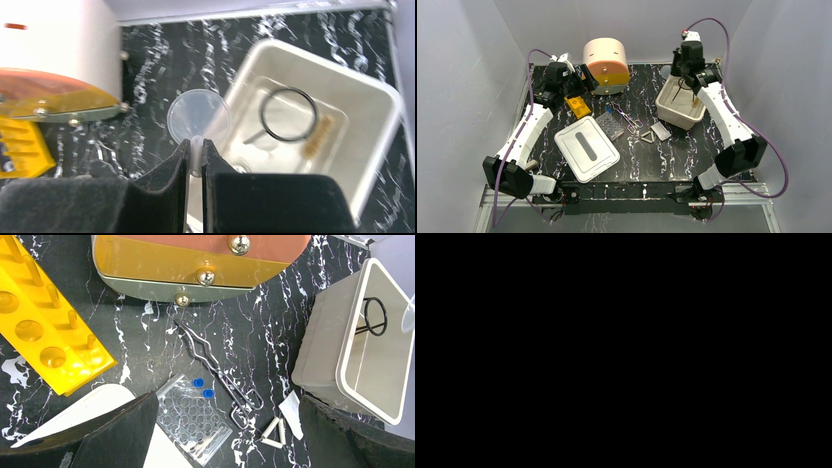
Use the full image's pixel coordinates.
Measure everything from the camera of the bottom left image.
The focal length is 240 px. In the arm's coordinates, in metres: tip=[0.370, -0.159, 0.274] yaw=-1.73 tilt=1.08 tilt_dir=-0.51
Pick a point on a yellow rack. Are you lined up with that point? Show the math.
Yellow rack: pixel (44, 329)
Spot straight below the gripper: (140, 395)
Gap right in the image ~ -0.113 m
Gap up in the image ~ 0.067 m
Image right, in the arm's axes = (cos(yaw), sin(yaw)) = (cos(-1.73), sin(-1.73)) = (-0.159, -0.987)
Image up, in the arm's axes = (-sin(yaw), cos(yaw)) = (0.987, -0.159)
Move = gap right * image right + gap up * image up = -0.113 * (-0.159, -0.987) + 0.067 * (0.987, -0.159) = (0.084, 0.101) m
Goal = tip + move = (0.370, -0.159) + (0.084, 0.101) = (0.454, -0.058) m
Distance to move = sqrt(0.084**2 + 0.101**2) = 0.131 m
Lined up (within 0.02 m)? 0.131 >= 0.02, so no
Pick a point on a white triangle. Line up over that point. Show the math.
White triangle: pixel (275, 434)
Spot straight below the gripper: (140, 395)
Gap right in the image ~ 0.271 m
Gap up in the image ~ -0.082 m
Image right, in the arm's axes = (cos(yaw), sin(yaw)) = (cos(-1.73), sin(-1.73)) = (-0.159, -0.987)
Image up, in the arm's axes = (-sin(yaw), cos(yaw)) = (0.987, -0.159)
Move = gap right * image right + gap up * image up = 0.271 * (-0.159, -0.987) + (-0.082) * (0.987, -0.159) = (-0.124, -0.254) m
Goal = tip + move = (0.370, -0.159) + (-0.124, -0.254) = (0.246, -0.413) m
Distance to move = sqrt((-0.124)**2 + (-0.254)**2) = 0.283 m
Lined up already (within 0.02 m)? 0.283 >= 0.02, so no
